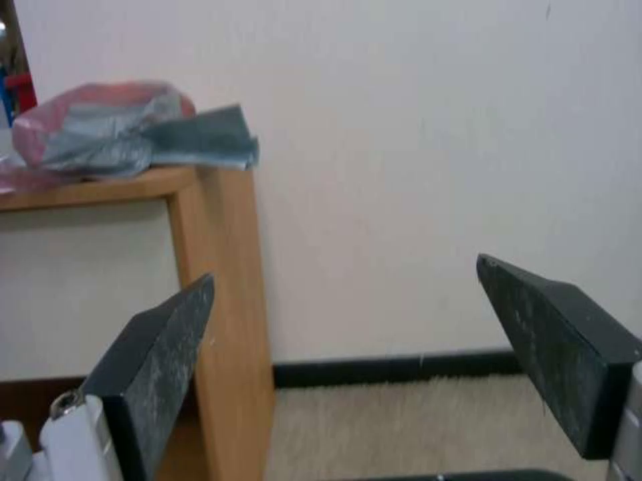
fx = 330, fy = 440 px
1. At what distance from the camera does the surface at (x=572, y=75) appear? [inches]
25.5 inches.
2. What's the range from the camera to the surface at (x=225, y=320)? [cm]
43.7 centimeters.
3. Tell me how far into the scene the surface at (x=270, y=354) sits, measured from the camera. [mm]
784 millimeters.
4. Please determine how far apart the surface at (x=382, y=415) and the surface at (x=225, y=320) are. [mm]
460 millimeters.
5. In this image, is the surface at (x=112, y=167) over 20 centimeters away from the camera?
Yep.
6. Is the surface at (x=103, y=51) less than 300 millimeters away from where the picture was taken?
Nope.
